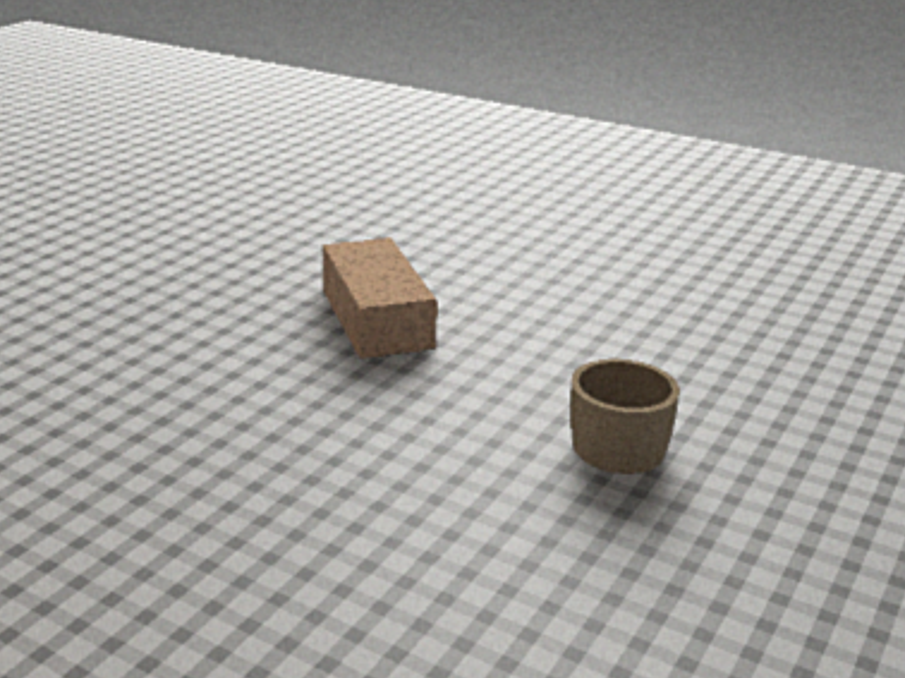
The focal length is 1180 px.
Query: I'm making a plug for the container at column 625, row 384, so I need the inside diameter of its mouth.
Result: 0.038 metres
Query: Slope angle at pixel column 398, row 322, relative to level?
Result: 90°
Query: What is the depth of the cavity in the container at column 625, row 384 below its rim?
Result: 0.029 metres
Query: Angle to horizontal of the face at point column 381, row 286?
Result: 0°
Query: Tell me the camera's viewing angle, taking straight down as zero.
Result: 62°
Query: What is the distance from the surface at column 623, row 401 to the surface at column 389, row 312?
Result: 0.120 metres
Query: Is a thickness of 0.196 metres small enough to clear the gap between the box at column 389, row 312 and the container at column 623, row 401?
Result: no
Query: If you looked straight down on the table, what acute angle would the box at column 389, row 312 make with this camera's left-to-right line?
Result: 71°
